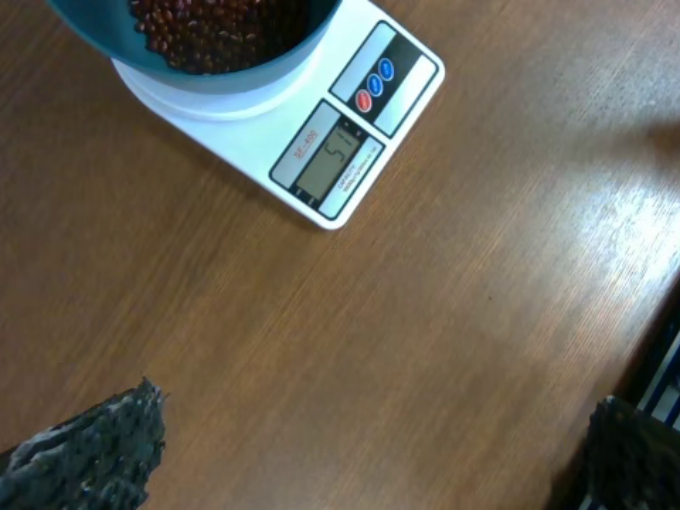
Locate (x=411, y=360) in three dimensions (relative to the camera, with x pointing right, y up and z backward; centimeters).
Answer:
(5.4, -7.9, -34.0)

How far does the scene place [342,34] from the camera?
1.065ft

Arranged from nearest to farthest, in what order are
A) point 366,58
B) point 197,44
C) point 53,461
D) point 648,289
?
point 53,461
point 197,44
point 366,58
point 648,289

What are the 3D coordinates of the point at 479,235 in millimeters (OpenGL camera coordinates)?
(108, 15, -346)

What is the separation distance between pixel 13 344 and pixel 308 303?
19.8 centimetres

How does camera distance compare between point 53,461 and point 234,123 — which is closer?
point 53,461

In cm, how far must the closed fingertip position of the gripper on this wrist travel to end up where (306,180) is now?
24.6

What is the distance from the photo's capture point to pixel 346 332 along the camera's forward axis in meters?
0.34

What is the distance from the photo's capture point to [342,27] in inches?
12.78

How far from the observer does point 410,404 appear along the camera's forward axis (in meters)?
0.34

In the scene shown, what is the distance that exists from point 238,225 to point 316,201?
6.0 cm

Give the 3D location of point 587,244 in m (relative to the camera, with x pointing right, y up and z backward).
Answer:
(0.198, 0.009, -0.350)

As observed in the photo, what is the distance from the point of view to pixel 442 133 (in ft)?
1.15

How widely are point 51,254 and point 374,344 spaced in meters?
0.23

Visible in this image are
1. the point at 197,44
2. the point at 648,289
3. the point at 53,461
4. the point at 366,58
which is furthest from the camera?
the point at 648,289

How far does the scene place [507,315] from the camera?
34.4 cm

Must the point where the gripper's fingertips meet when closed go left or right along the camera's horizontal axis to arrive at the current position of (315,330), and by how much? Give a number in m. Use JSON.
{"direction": "left", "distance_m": 0.025}

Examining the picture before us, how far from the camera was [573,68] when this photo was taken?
1.169 ft

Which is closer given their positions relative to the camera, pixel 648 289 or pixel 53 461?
pixel 53 461

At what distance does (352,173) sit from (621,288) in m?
0.23

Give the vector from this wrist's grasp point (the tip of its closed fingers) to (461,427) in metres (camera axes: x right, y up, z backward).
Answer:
(0.083, -0.096, -0.244)

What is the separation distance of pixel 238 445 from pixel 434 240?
0.670ft

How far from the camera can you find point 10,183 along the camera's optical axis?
334mm

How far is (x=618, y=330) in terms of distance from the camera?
1.143 feet

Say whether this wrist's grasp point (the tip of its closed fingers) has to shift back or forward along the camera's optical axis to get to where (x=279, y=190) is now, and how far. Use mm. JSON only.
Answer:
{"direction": "forward", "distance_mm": 226}

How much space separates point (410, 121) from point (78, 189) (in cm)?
23.8

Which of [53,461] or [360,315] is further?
[360,315]
